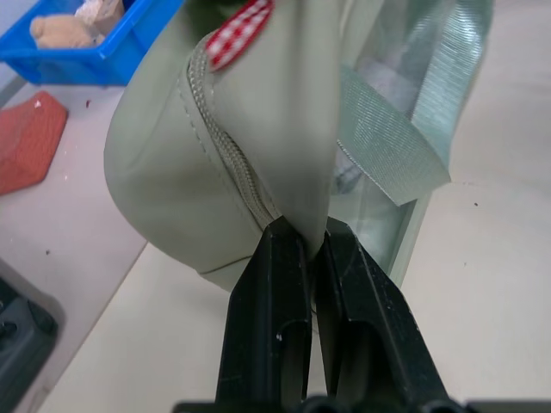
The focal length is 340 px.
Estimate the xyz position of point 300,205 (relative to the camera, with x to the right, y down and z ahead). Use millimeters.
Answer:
(6, -1, 76)

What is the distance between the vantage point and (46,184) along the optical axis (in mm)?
371

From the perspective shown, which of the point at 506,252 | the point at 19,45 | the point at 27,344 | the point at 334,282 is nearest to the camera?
the point at 334,282

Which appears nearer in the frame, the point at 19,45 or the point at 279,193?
the point at 279,193

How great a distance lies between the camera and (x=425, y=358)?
57 mm

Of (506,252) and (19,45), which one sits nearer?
(506,252)

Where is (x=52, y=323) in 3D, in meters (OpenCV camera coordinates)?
(-0.171, 0.089, 0.257)

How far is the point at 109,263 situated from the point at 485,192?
290mm

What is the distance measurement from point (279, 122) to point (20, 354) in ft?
0.866

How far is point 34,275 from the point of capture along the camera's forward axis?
30.5cm

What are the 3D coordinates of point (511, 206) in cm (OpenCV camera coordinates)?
(14.8, -0.1, 20.9)

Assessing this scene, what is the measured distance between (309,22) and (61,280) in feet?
1.014

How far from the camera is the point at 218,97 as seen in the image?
8.0cm

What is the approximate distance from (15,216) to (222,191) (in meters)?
0.372

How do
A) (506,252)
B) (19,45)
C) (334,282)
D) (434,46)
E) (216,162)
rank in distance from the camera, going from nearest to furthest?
(334,282) < (216,162) < (434,46) < (506,252) < (19,45)

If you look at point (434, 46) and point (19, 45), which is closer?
point (434, 46)

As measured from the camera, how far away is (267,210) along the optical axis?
0.098 m

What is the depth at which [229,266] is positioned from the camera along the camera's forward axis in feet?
0.425

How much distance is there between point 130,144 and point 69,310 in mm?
241

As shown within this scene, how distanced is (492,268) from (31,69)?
1.859ft

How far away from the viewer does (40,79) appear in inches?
18.54

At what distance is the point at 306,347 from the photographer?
63 mm

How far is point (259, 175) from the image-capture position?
8.1 centimetres
